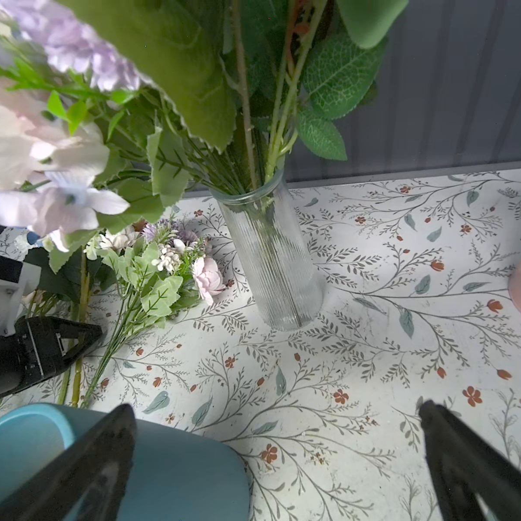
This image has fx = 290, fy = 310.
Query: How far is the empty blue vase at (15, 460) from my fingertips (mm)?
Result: 159
